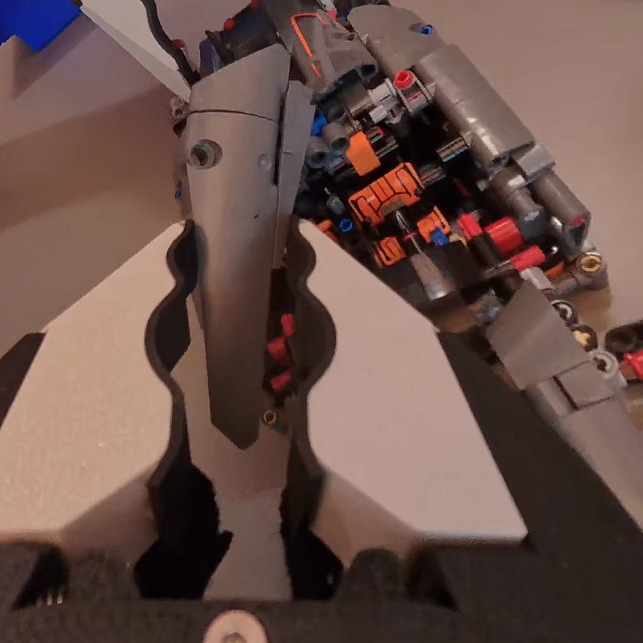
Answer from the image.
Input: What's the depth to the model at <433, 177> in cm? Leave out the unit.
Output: 17.4
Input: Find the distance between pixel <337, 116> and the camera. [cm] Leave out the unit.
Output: 17.9
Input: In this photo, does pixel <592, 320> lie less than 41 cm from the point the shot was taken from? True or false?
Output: True
